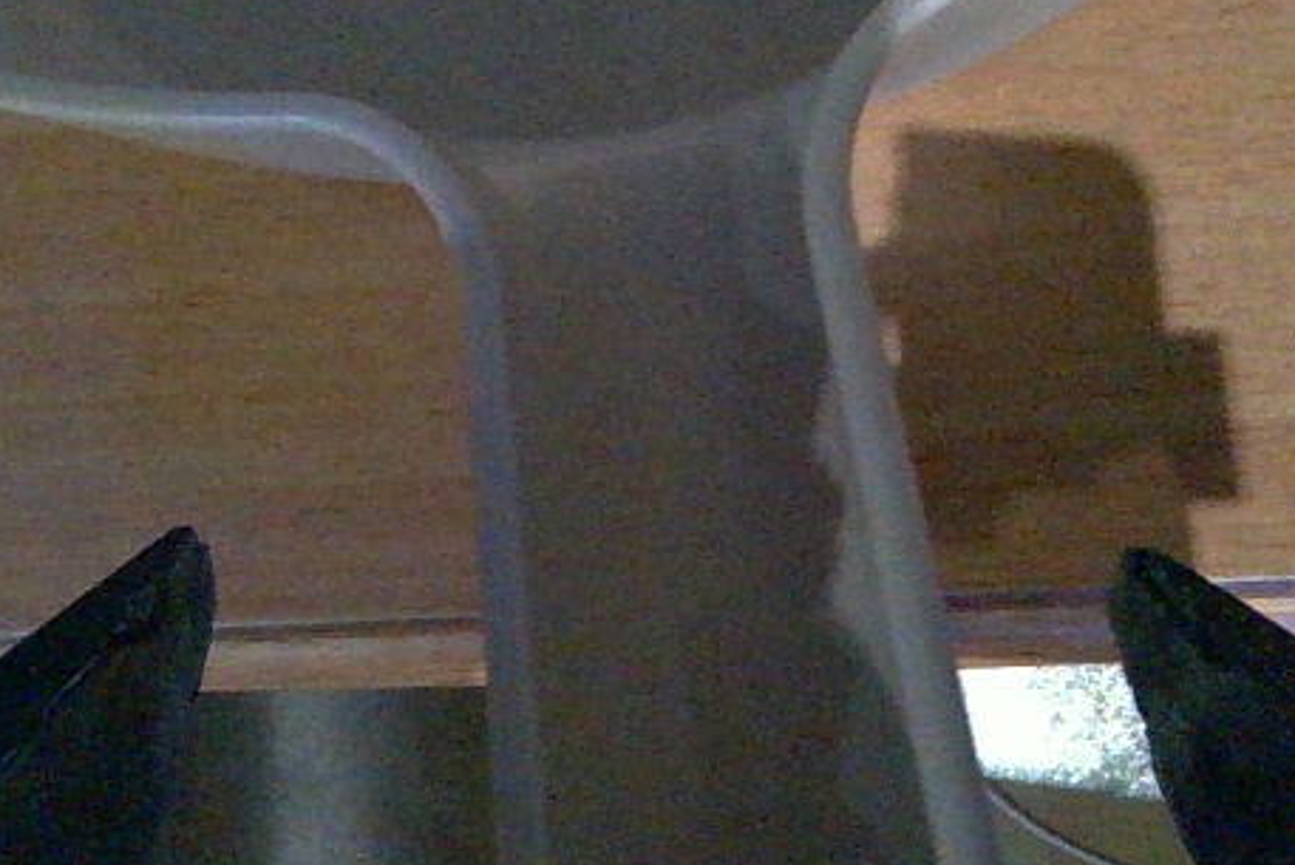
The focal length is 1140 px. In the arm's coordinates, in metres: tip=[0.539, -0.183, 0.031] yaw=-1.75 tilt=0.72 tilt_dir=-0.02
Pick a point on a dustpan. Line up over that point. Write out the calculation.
Dustpan: pixel (508, 18)
Spot straight below the gripper: (669, 574)
Error right in the picture: about -0.023 m
Error up in the picture: about 0.076 m
Picture right, in the arm's axes = (cos(yaw), sin(yaw)) = (cos(-1.75), sin(-1.75)) = (-0.178, -0.984)
Picture up, in the arm's axes = (-sin(yaw), cos(yaw)) = (0.984, -0.178)
Move = error right * picture right + error up * picture up = -0.023 * (-0.178, -0.984) + 0.076 * (0.984, -0.178) = (0.079, 0.009) m
New position = tip + move = (0.539, -0.183) + (0.079, 0.009) = (0.618, -0.174) m
Length of the move = sqrt(0.079^2 + 0.009^2) = 0.080 m
Lined up already (within 0.02 m)? 0.080 >= 0.02, so no
